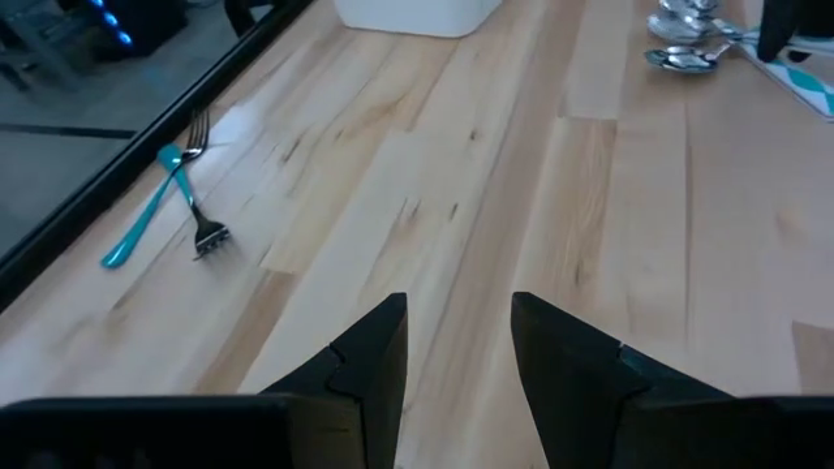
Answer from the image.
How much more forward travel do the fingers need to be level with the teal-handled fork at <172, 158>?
about 299 millimeters
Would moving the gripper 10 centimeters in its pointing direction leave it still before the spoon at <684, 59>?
yes
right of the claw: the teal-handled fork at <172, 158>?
no
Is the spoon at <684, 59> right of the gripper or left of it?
right
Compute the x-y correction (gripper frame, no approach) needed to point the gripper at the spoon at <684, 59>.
191 millimeters to the right; 76 millimeters up
